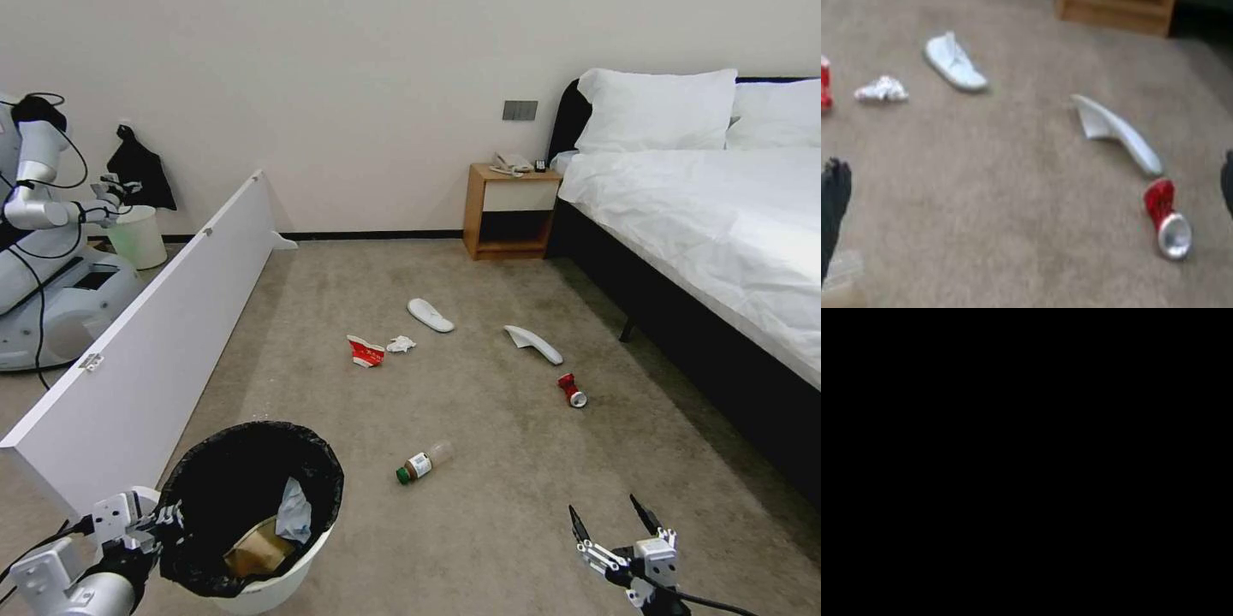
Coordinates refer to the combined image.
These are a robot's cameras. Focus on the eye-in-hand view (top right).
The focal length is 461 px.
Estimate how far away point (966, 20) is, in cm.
147.6
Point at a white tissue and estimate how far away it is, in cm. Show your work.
Pixel: (880, 88)
Edge pixels: (857, 89), (905, 89)
Size in pixels = 905 − 857 = 48 px
Real size ≈ 10.2 cm
Distance = focal length × real size ÷ size in pixels = 461 × 10.2 ÷ 48 = 98.0 cm
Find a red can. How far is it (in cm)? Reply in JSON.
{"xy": [1167, 217], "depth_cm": 72.8}
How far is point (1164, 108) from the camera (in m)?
1.167
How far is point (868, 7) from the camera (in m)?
1.461
